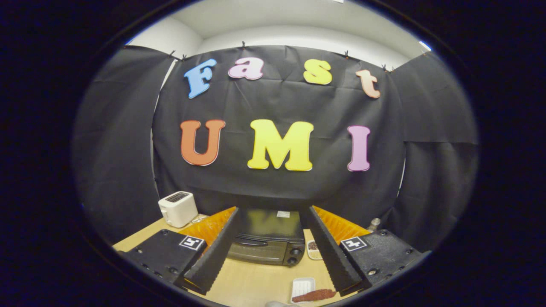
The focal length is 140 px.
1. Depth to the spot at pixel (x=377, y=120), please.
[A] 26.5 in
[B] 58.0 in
A
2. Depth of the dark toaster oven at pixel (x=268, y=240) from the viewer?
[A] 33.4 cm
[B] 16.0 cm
A
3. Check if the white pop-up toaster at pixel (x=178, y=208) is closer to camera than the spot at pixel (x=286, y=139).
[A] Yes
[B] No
A
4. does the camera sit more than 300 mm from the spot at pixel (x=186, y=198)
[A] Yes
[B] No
A
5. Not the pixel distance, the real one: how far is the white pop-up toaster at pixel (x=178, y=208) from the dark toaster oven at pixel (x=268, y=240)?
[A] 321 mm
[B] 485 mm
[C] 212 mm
B
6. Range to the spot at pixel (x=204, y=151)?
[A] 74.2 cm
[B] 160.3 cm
A
